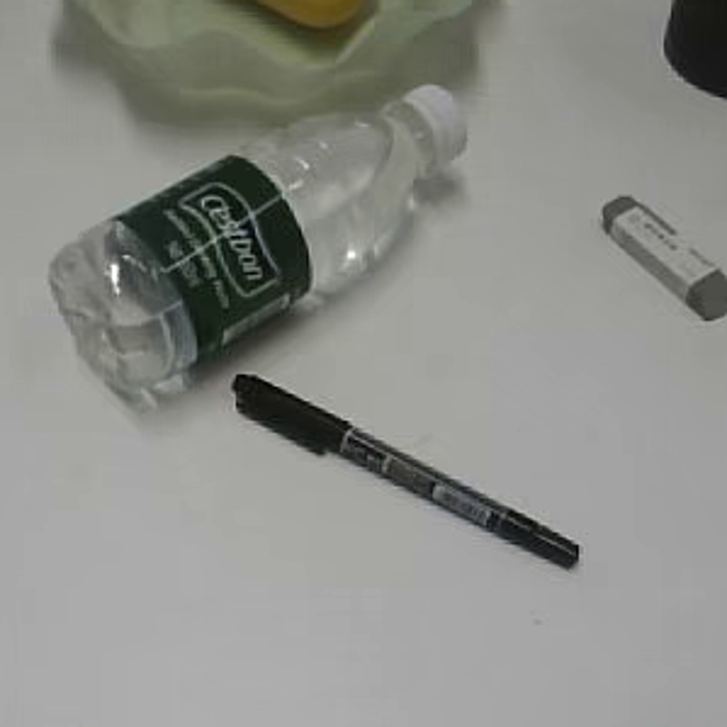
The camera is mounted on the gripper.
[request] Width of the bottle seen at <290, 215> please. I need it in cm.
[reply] 5.6
